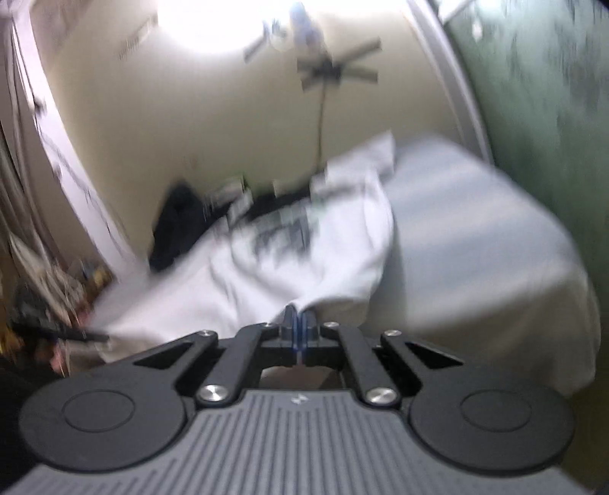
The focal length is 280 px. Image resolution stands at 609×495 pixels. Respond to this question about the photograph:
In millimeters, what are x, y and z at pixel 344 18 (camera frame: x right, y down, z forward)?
(92, -628, 534)

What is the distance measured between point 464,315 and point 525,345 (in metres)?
0.059

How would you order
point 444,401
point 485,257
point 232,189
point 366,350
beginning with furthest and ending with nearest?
point 232,189, point 485,257, point 366,350, point 444,401

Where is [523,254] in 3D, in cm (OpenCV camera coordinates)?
(18.5, -0.4, 19.2)

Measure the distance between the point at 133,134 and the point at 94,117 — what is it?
21.8cm

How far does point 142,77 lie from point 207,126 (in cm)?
30.6

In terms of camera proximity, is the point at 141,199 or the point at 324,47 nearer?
the point at 324,47

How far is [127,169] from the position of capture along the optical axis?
0.815 meters

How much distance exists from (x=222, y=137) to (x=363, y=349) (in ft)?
2.625

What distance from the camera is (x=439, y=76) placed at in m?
0.576

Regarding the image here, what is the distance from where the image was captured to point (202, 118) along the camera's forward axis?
0.711 m

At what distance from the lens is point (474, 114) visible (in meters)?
0.573

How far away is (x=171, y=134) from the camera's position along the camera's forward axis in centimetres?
74.0

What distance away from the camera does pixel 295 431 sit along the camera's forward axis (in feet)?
0.157

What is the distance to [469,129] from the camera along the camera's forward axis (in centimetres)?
61.6

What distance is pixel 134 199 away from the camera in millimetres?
876

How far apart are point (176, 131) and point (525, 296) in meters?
0.908

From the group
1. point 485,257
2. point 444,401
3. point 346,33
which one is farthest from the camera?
point 346,33

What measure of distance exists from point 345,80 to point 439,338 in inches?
27.22

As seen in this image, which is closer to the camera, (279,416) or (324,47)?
(279,416)

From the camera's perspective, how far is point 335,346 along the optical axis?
0.095 meters

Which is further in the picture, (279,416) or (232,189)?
(232,189)

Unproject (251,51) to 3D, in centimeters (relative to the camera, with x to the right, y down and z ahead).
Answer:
(-15.4, -56.0, 60.2)
